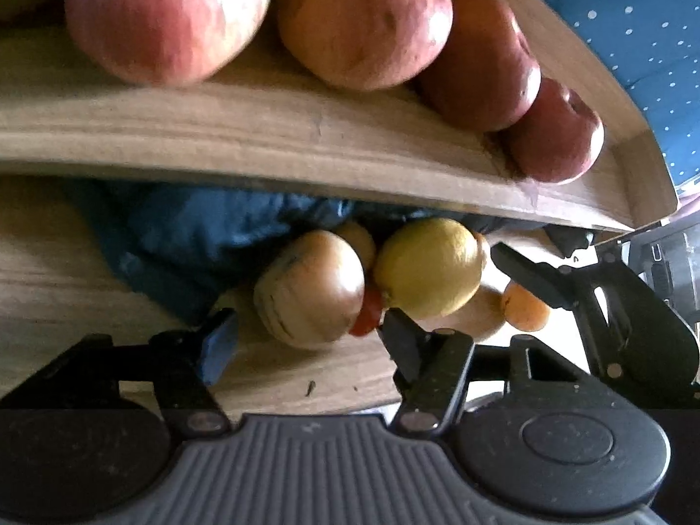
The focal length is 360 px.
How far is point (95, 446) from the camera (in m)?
0.043
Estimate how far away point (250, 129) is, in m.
0.118
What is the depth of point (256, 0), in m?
0.084
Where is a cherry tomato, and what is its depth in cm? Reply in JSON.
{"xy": [370, 315], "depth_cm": 17.0}
